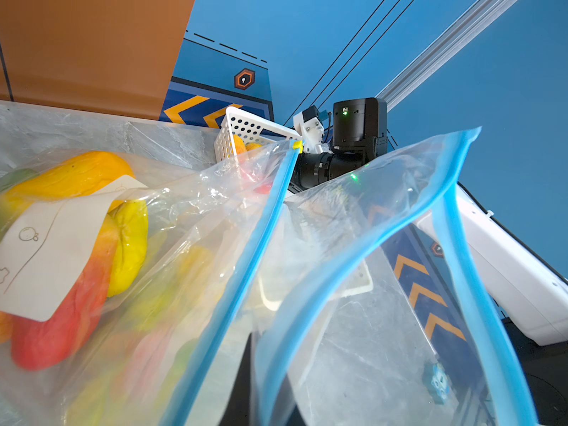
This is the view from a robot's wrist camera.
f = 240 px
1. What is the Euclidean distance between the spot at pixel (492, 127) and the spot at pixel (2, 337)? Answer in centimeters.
86.2cm
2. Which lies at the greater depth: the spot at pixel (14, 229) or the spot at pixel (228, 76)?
the spot at pixel (228, 76)
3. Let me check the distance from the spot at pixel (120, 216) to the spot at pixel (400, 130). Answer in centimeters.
73.8cm
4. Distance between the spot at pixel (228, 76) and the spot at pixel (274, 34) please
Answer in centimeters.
10.5cm
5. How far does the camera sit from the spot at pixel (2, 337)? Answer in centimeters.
17.3cm
